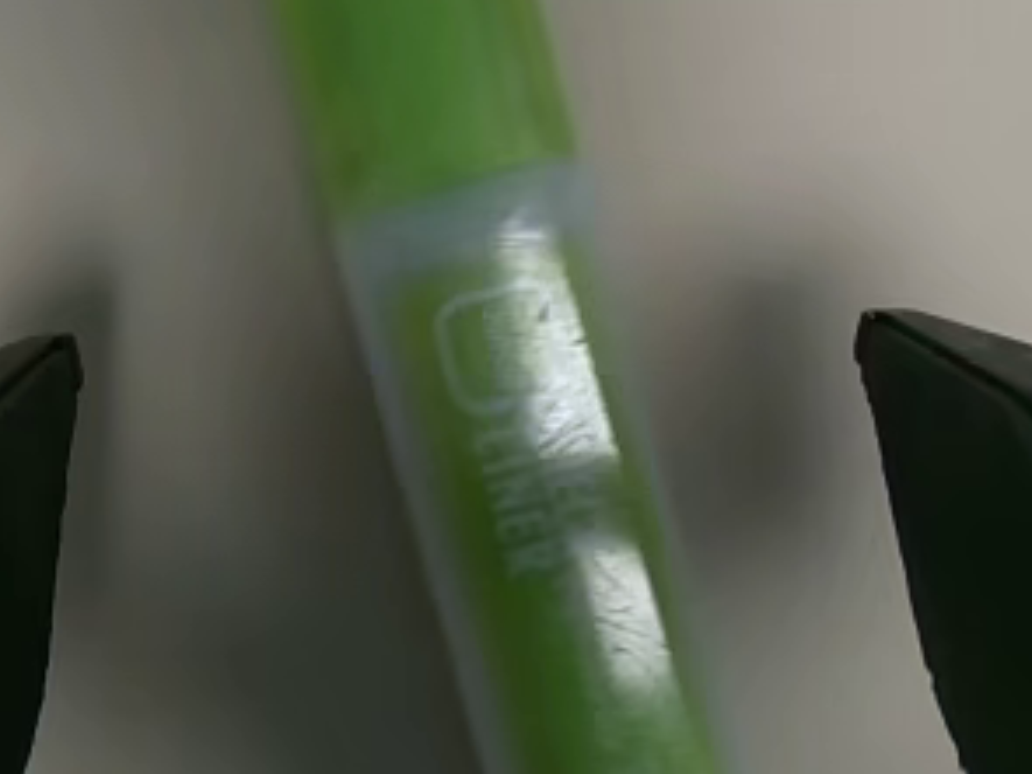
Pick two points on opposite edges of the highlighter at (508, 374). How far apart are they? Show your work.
Actual size ≈ 2.2 cm
Opposite edges: (379, 407), (600, 352)
Size in pixels = √((600 − 379)² + (407 − 352)²) = 228 px
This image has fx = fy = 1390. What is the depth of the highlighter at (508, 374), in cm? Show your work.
Distance from the camera = focal length × actual size / size in pixels = 1390 × 2.2 / 228 = 13.4 cm
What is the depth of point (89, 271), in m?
0.139
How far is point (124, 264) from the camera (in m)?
0.139
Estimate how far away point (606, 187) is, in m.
0.138
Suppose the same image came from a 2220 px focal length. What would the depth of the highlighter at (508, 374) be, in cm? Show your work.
Distance from the camera = focal length × actual size / size in pixels = 2220 × 2.2 / 228 = 21.4 cm
